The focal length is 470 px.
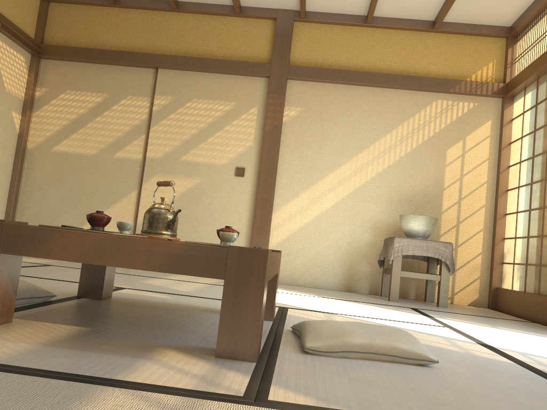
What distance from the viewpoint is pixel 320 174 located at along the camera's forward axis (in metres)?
5.10

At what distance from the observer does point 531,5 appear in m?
4.59

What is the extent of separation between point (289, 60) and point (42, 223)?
3.27m

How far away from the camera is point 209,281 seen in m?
4.29

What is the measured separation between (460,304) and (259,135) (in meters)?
2.76

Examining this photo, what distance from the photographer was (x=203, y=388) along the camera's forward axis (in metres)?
1.15

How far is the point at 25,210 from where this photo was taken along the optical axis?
208 inches

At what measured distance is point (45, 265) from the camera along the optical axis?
405 centimetres

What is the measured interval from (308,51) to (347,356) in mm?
4214

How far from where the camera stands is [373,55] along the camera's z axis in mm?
5198

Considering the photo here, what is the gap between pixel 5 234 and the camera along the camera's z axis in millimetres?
1547

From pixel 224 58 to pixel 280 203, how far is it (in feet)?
5.73

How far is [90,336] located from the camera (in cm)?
157

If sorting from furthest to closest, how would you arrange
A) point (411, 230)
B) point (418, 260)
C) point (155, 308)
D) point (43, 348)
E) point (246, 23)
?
point (246, 23), point (418, 260), point (411, 230), point (155, 308), point (43, 348)

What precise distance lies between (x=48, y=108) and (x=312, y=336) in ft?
15.8

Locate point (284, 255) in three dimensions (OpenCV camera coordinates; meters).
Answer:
(0.12, 0.54, 5.04)

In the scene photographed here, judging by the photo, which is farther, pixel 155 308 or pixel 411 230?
pixel 411 230

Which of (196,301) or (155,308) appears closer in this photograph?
(155,308)

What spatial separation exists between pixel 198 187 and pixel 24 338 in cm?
378

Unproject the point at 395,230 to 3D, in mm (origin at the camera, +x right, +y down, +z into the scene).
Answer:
(1282, 268, 4999)

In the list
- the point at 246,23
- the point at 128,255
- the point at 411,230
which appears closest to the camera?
the point at 128,255

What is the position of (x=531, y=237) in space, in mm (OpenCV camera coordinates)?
(2333, 297, 4288)

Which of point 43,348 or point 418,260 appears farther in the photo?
point 418,260
